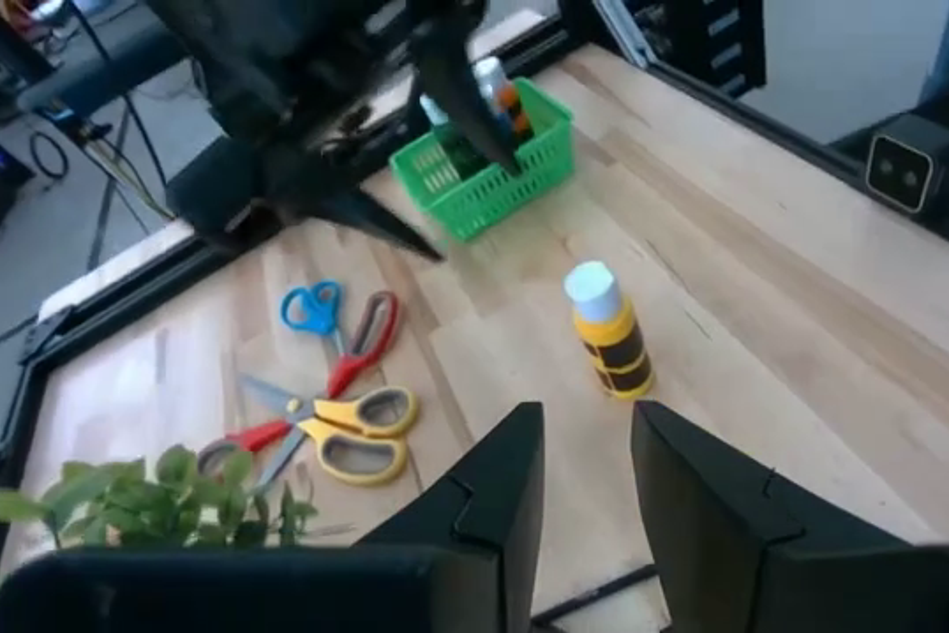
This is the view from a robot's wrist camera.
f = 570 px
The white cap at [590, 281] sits 0.30 m from the camera.
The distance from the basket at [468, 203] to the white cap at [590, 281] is 0.22 m.
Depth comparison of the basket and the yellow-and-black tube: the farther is the basket.
